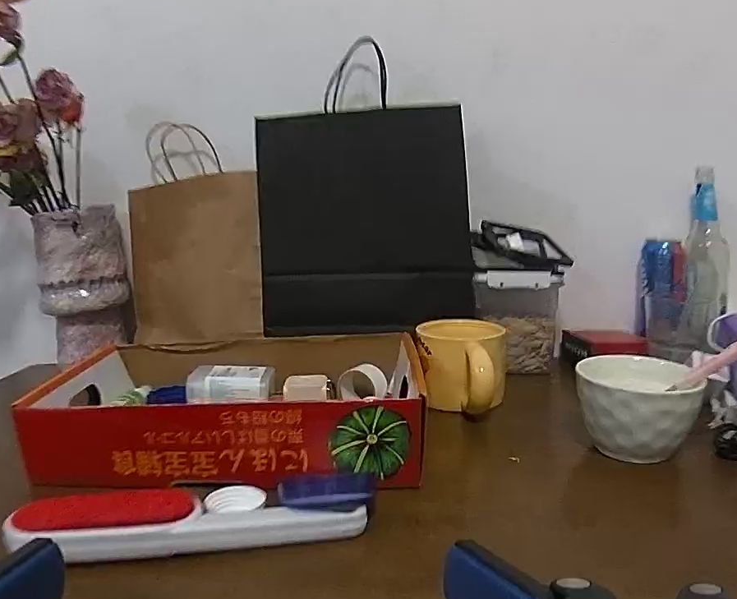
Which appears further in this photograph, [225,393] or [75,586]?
[225,393]

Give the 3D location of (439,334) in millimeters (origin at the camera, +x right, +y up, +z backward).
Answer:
(77, -37, -668)

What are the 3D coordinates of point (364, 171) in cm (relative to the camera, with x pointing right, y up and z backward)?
(-0.2, 15.2, -71.8)

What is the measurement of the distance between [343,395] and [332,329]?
142 millimetres

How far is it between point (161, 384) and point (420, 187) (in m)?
0.374

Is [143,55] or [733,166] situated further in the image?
[143,55]

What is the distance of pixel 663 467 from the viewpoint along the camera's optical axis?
1.501 ft

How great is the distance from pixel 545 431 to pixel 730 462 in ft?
0.593

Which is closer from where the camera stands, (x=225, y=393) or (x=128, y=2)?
(x=225, y=393)

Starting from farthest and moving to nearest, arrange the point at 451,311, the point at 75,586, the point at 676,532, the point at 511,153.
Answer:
the point at 511,153, the point at 451,311, the point at 676,532, the point at 75,586

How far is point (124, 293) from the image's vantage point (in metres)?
0.819

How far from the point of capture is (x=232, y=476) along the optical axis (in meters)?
0.437

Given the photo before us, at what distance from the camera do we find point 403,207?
716 millimetres

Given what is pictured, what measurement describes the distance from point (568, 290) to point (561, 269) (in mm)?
115

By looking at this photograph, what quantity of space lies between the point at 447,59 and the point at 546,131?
16.3 centimetres

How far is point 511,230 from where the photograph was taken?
769 mm

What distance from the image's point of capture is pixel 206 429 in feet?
1.407

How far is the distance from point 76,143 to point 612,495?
0.860 meters

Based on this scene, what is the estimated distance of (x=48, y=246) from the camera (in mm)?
757

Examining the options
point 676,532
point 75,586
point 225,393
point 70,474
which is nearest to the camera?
point 75,586

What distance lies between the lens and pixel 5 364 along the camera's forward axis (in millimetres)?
936

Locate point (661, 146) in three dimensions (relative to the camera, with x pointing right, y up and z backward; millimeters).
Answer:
(416, 225, -773)

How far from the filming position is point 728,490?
1.339 ft
